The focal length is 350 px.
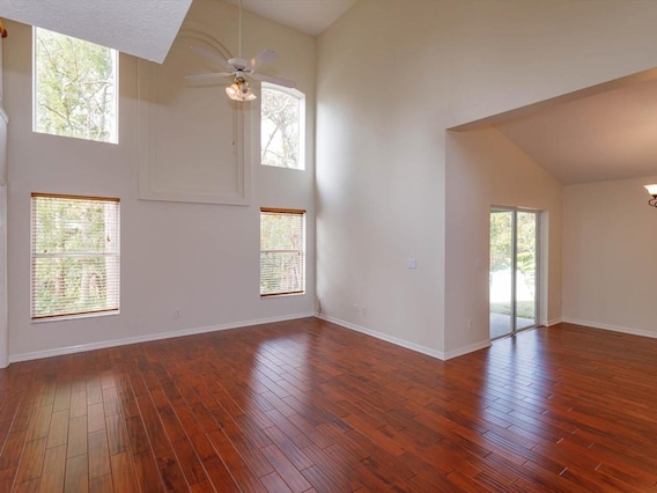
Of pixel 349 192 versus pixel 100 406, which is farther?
pixel 349 192

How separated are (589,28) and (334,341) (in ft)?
14.7

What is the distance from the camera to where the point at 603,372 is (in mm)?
3859

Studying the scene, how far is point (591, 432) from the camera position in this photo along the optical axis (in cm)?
266

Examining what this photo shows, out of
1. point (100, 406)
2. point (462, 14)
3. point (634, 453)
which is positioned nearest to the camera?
point (634, 453)

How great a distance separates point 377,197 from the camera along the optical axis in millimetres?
5341

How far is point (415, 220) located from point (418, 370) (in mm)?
1914

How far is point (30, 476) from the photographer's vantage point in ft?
7.57

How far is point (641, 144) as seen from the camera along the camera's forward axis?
4.42 metres

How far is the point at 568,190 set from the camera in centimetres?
616

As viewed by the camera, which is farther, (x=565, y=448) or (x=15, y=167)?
(x=15, y=167)

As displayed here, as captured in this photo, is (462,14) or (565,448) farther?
(462,14)

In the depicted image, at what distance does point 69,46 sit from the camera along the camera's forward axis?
481cm

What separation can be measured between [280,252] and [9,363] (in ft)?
12.6

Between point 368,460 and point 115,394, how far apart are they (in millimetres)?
2571

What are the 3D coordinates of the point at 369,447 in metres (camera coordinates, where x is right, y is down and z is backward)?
(0.30, 1.44, -2.54)

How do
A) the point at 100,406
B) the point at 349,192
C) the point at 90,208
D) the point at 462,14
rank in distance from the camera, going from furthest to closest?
the point at 349,192 > the point at 90,208 > the point at 462,14 > the point at 100,406

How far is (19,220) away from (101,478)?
143 inches

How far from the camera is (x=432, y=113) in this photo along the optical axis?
175 inches

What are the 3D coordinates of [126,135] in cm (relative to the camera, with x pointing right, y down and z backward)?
(-283, -156, -510)

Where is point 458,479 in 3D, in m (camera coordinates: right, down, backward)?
(0.81, 1.45, -2.16)

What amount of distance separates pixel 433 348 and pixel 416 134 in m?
2.81

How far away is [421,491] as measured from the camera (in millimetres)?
2073
